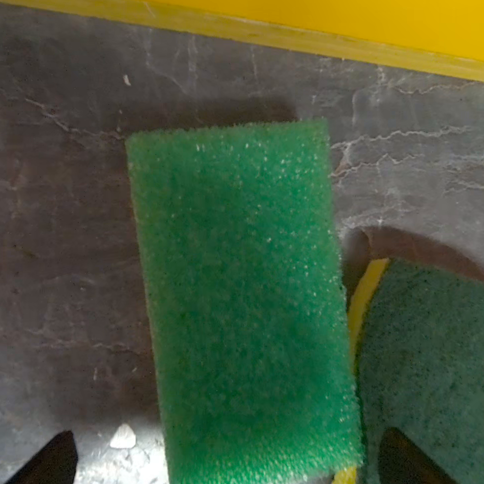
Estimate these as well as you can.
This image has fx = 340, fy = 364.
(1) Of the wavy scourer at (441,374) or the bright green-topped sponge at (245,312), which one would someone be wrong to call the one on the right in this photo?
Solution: the bright green-topped sponge
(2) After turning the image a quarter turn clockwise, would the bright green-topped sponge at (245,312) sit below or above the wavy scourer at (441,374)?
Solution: above
